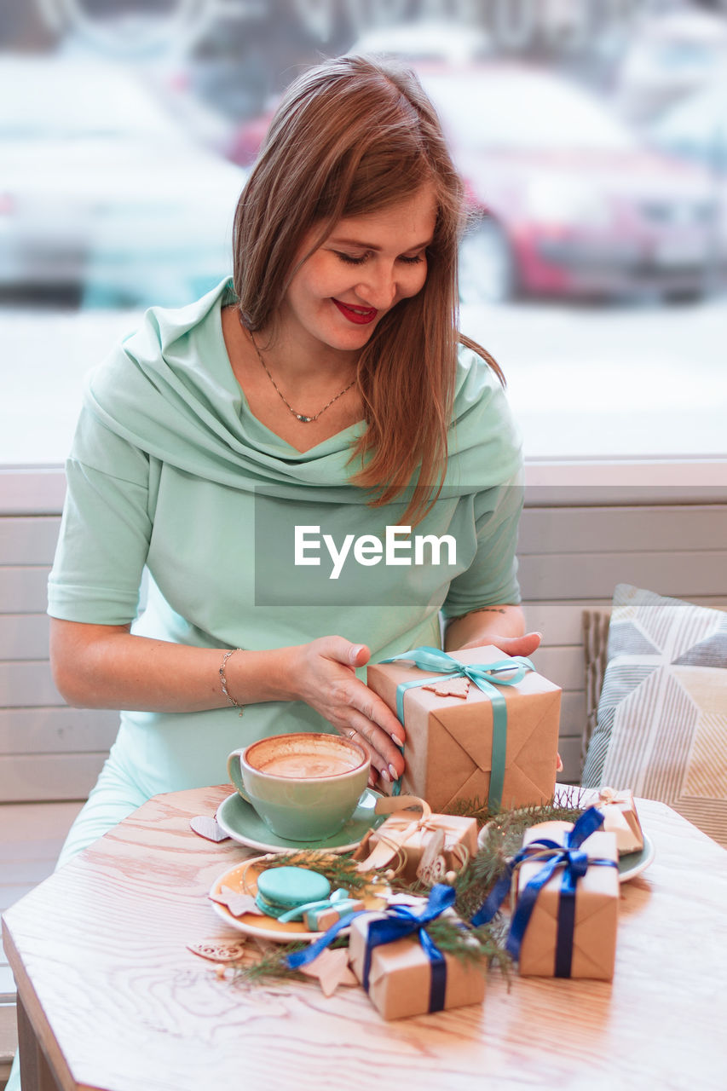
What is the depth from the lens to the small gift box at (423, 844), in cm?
95.9
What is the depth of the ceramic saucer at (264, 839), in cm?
106.3
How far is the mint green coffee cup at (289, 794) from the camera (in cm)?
102.1
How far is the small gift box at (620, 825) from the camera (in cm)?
103.1
